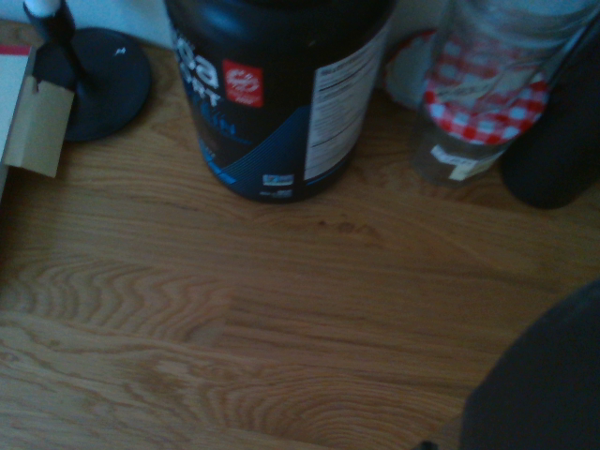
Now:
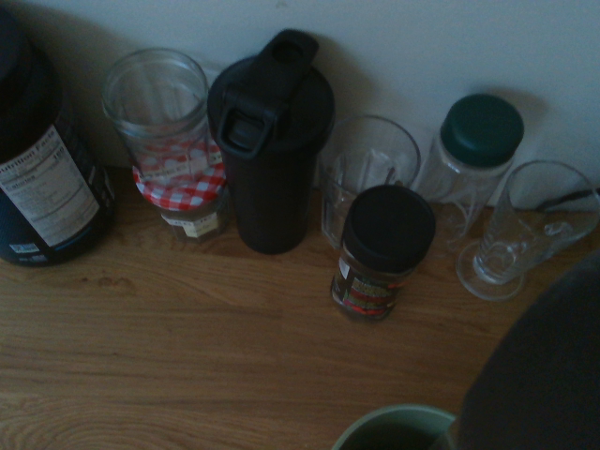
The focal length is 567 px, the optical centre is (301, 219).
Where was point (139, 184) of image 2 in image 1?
[435, 105]
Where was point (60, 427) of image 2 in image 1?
[308, 402]
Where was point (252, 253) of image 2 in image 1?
[519, 207]
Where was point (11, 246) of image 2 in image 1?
[265, 176]
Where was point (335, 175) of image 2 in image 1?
out of view
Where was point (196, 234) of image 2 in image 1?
[463, 177]
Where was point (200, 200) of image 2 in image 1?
[515, 131]
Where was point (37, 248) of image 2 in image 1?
[291, 181]
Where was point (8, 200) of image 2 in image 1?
[308, 115]
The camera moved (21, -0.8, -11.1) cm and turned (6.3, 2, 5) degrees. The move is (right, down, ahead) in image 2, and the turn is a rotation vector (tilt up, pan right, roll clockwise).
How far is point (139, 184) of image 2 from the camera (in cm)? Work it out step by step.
Match in image 1: (435, 105)
Lens distortion: small
Without the rotation = (435, 105) rotated by (-6.3, -2, -5) degrees = (405, 159)
Shift in x = 405 − 139 = 266 px
Pixels from centre = 405 − 301 = 104 px
Depth = (focal length × move right − pixels from centre × move ahead) ÷ shift = (567 × 21 − 104 × (-11.1)) ÷ 266 = (11907 − (-1154.4)) ÷ 266 = 13061.4 ÷ 266 = 49.1 cm
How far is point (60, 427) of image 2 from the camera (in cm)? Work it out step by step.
Match in image 1: (308, 402)
Lens distortion: small
Without the rotation = (308, 402) rotated by (-6.3, -2, -5) degrees = (307, 473)
Shift in x = 307 − 60 = 247 px
Pixels from centre = 307 − 301 = 6 px
Depth = (focal length × move right − pixels from centre × move ahead) ÷ shift = (567 × 21 − 6 × (-11.1)) ÷ 247 = (11907 − (-66.6)) ÷ 247 = 11973.6 ÷ 247 = 48.5 cm
